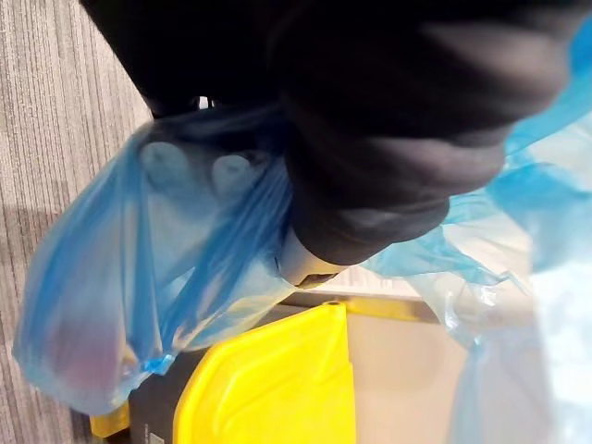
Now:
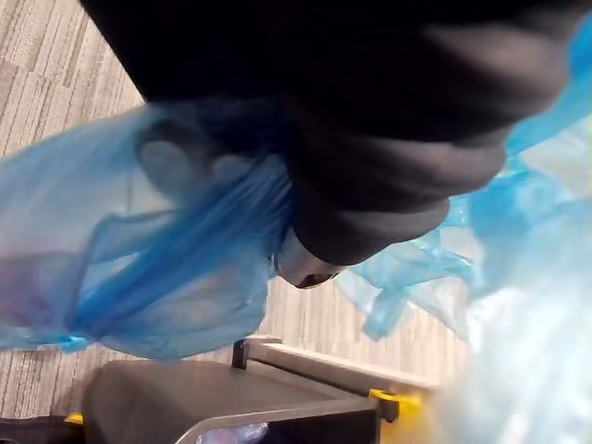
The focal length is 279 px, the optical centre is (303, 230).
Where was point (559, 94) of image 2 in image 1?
on the gripper
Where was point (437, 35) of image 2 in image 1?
on the gripper
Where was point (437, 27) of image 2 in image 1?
on the gripper
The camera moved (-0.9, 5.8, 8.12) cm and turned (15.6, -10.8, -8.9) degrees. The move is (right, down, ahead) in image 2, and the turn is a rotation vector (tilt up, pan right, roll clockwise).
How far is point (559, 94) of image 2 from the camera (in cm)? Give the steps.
In image 1: it moves with the camera, so can't triangulate
Estimated depth ≈ 5.4 cm
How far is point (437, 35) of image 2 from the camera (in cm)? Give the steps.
In image 1: it moves with the camera, so can't triangulate
Estimated depth ≈ 5.9 cm
